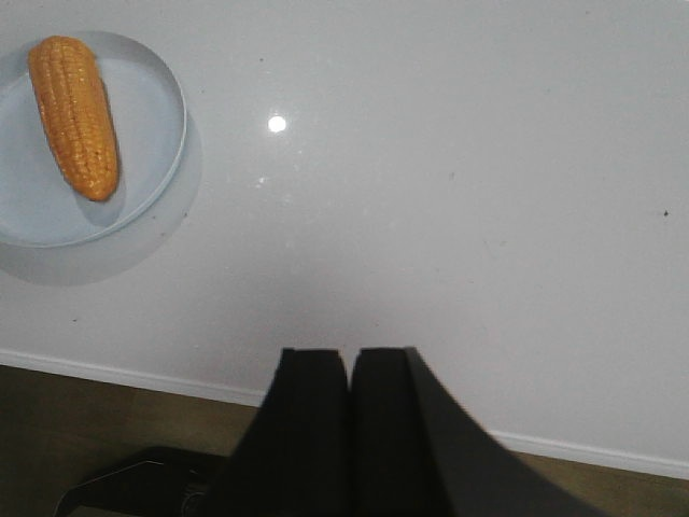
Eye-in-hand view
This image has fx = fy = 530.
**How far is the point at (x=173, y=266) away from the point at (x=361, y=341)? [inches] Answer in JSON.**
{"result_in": 5.7}

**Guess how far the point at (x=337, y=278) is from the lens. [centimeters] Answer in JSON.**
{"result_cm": 37.5}

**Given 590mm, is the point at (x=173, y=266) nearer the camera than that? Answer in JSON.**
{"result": true}

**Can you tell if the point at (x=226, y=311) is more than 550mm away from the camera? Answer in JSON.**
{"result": false}

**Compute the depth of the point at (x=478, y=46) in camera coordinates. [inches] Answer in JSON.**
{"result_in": 17.0}

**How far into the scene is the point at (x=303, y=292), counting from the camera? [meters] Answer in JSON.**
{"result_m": 0.373}

